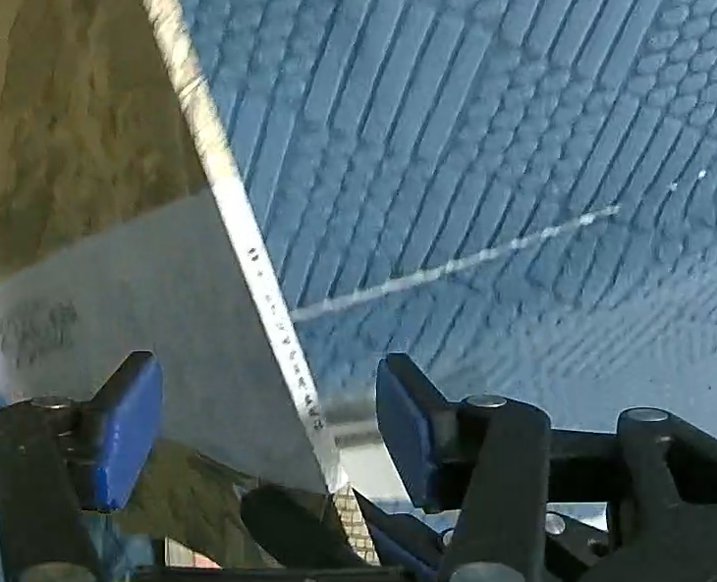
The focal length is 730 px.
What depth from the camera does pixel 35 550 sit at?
0.065 m

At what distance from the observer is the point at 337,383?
366 mm

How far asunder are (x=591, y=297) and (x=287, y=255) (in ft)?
0.501

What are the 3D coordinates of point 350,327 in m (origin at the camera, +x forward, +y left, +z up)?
(0.372, 0.004, -0.018)

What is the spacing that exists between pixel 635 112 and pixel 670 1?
57 mm

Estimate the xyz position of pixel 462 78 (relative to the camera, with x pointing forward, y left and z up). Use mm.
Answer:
(310, -46, 92)

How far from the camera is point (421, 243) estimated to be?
1.208 feet

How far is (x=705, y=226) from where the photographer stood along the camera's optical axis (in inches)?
13.38

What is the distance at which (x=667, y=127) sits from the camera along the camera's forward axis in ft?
1.108

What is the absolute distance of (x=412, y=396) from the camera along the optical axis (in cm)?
12.2

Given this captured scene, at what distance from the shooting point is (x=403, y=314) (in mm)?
370

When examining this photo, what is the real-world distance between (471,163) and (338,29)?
9.5 centimetres

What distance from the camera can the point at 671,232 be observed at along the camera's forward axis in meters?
0.345

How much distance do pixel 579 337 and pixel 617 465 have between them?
0.275 m

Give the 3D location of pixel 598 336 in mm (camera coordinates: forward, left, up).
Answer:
(363, -123, -25)

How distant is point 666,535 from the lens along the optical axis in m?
0.069
